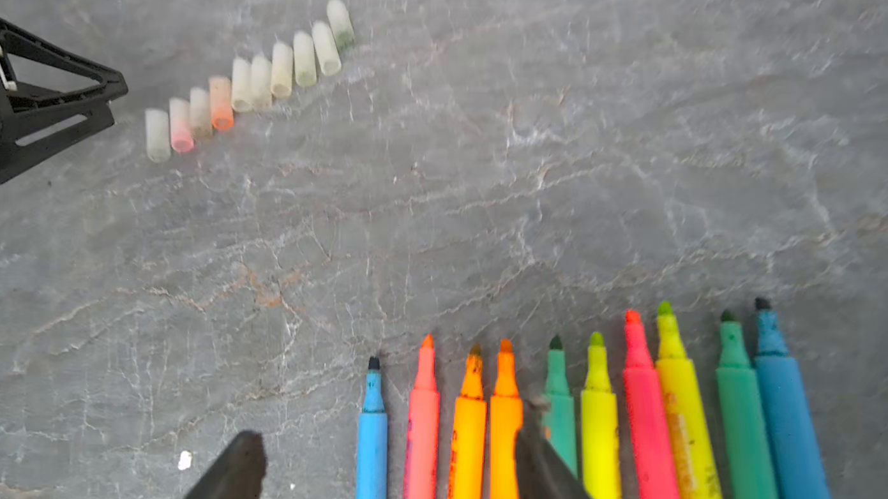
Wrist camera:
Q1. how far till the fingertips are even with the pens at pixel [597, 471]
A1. About 6 centimeters, forward only.

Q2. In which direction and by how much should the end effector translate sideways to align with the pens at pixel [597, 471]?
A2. 9 centimeters to the right, approximately.

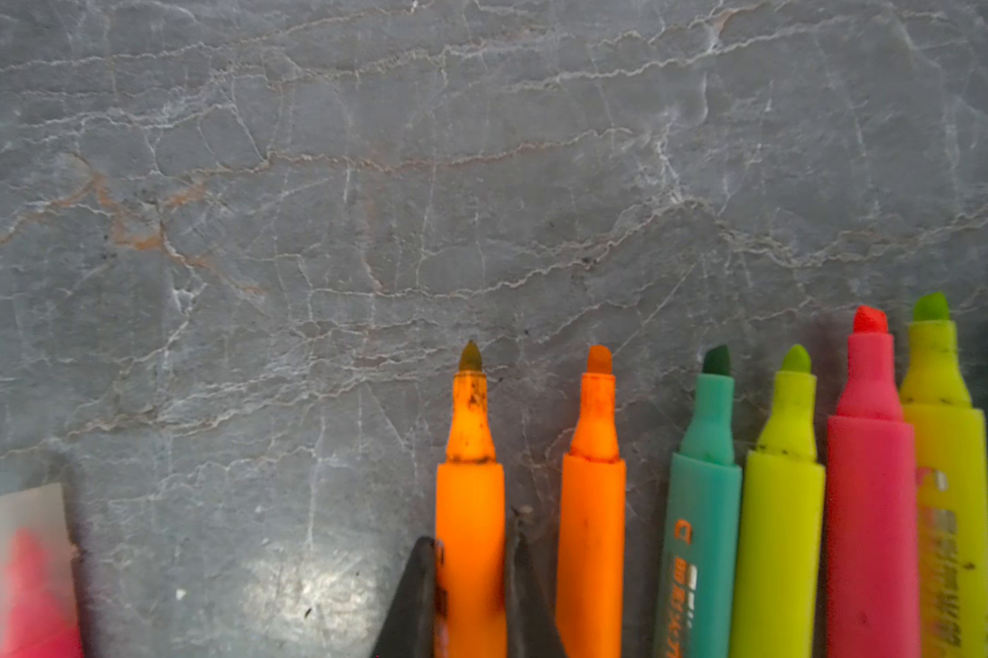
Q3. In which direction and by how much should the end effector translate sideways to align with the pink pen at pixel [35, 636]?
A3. 10 centimeters to the left, approximately.

